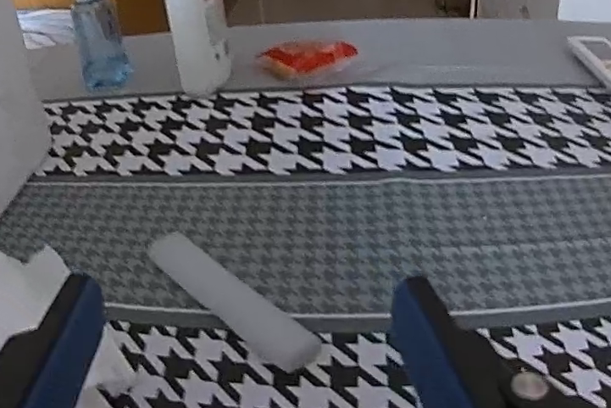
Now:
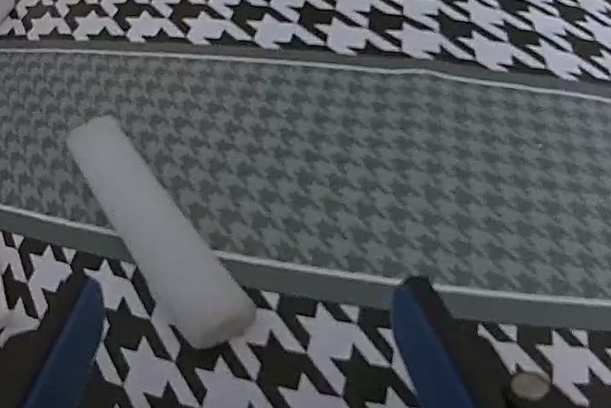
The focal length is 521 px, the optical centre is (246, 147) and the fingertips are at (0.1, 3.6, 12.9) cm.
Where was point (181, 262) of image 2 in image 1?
[266, 321]
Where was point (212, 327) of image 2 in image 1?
[294, 359]
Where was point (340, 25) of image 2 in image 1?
[329, 152]
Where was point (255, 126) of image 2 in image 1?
[286, 230]
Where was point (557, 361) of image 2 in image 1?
[518, 345]
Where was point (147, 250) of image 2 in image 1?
[237, 320]
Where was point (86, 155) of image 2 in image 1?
[168, 262]
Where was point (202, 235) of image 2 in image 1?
[269, 306]
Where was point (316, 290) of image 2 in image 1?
[354, 327]
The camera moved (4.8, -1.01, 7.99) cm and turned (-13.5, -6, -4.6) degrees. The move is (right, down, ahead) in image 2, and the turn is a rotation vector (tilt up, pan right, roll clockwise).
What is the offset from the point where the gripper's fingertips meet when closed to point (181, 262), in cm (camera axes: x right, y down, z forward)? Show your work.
Same point in image 1: (266, 321)
Lens distortion: small
Without the rotation = (266, 321) rotated by (13.5, 6, 4.6) degrees = (310, 196)
Disparity in x = 310 - 181 = 129 px
Pixels from centre = 310 - 246 = 64 px
Depth = (focal length × move right - pixels from centre × move ahead) / disparity = (521 × 4.8 - 64 × 7.99) / 129 = (2500.8 - 511.36) / 129 = 1989.44 / 129 = 15.4 cm
Right of the camera = (x - centre x) × depth / focal length = (181 - 246) × 15.4 / 521 = -1.9 cm
Down from the camera = (y - centre y) × depth / focal length = (262 - 147) × 15.4 / 521 = 3.4 cm
Offset = (right, down, depth) - fingertips = (-1.9, 3.4, 15.4) - (0.1, 3.6, 12.9) = (-2.0, -0.2, 2.5) cm
Would the fingertips close on that exact spot? no
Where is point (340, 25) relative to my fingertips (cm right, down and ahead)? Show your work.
Same point in image 1: (329, 152)
Lens distortion: small
Without the rotation = (329, 152) rotated by (13.5, 6, 4.6) degrees = (393, 35)
Disparity in x = 393 - 340 = 53 px
Pixels from centre = 393 - 246 = 147 px
Depth = (focal length × move right - pixels from centre × move ahead) / disparity = (521 × 4.8 - 147 × 7.99) / 53 = (2500.8 - 1174.53) / 53 = 1326.27 / 53 = 25.0 cm
Right of the camera ≈ 4.7 cm
Down from the camera ≈ -6.0 cm
Offset = (right, down, depth) - fingertips = (4.7, -6.0, 25.0) - (0.1, 3.6, 12.9) = (4.6, -9.6, 12.1) cm
Would the fingertips close on that exact spot? no
